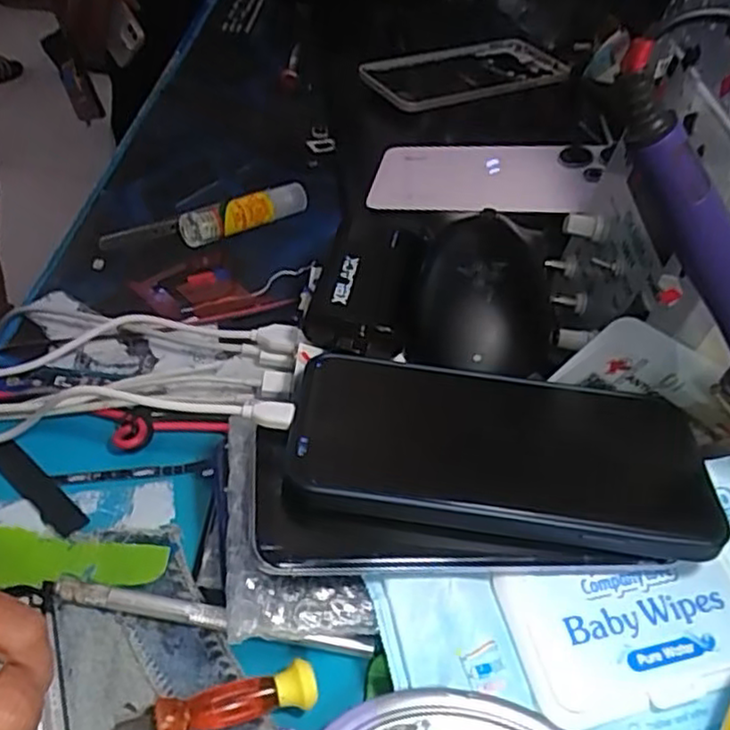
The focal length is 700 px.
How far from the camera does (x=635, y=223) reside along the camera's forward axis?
13.47 inches

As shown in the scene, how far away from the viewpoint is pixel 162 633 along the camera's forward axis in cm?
25.1

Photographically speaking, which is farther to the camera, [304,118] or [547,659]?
[304,118]

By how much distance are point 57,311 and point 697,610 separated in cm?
33.1

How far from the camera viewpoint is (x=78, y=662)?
23.8 cm

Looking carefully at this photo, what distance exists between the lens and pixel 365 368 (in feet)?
0.998

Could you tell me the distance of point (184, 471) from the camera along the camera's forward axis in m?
0.308

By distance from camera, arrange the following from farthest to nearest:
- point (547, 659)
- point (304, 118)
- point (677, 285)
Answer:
point (304, 118) > point (677, 285) > point (547, 659)

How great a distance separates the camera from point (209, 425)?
320mm

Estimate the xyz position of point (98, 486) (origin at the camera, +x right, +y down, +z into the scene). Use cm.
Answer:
(-11.4, 5.2, 29.3)

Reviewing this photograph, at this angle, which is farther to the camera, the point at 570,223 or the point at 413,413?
the point at 570,223

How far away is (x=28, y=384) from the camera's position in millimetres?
344

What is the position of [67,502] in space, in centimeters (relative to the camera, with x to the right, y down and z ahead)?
(-12.5, 5.7, 28.5)

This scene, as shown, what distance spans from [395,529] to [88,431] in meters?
0.155

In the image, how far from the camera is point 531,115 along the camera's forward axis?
0.572 metres

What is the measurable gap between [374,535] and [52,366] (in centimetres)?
19.7

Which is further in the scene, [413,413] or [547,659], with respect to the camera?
[413,413]

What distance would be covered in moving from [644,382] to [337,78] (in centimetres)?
42.2

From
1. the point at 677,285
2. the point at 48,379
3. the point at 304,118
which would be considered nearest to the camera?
the point at 677,285

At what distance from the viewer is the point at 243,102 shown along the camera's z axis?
628mm

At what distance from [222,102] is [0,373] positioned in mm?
370

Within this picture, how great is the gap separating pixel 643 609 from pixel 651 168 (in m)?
0.150

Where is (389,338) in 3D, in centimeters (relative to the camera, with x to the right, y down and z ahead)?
(1.1, -1.2, 31.9)
